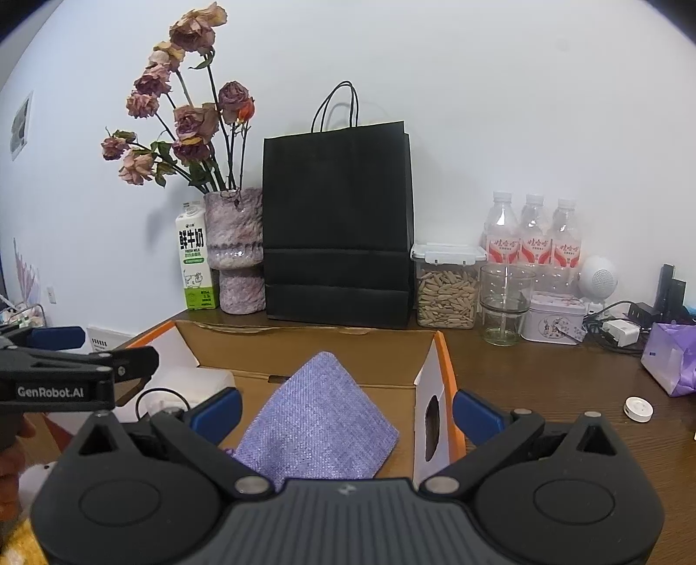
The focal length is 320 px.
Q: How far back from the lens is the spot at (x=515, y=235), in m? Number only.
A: 0.491
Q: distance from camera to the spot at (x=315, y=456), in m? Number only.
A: 0.210
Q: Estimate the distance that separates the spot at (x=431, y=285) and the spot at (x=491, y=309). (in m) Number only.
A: 0.103
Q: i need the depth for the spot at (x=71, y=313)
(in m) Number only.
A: 1.044
